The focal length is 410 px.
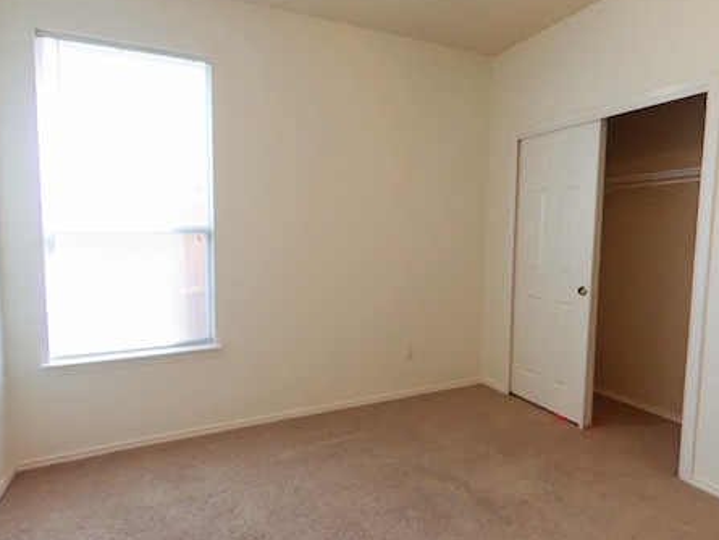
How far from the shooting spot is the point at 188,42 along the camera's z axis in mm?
2429

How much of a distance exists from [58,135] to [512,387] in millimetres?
3744

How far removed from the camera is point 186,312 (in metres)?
2.63

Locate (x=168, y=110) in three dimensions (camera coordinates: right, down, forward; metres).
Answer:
(-1.22, -1.01, 2.46)

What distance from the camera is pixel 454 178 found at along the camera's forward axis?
3555mm

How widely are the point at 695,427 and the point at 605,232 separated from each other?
1802mm

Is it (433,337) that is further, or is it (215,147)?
(433,337)

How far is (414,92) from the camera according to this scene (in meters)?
3.28

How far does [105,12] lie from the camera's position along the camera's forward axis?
2197 mm

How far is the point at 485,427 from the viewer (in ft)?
9.86

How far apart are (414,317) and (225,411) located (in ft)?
5.41

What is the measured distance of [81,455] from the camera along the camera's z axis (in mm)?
2342

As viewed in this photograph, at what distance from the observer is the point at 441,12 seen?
9.28 ft

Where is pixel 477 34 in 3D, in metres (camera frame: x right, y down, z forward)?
(0.87, -1.80, 3.19)

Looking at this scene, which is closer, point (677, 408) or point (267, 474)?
point (267, 474)

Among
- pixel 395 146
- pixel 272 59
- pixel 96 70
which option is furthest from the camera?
pixel 395 146

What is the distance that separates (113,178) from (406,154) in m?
2.12

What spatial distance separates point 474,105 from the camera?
141 inches

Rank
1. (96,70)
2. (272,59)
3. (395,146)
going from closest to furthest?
(96,70) < (272,59) < (395,146)

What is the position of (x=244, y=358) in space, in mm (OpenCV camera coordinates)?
(-814, 604, 2793)

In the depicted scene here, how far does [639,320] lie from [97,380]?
400 cm

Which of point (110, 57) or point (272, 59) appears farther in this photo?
point (272, 59)

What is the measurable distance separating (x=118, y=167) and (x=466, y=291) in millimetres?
2868
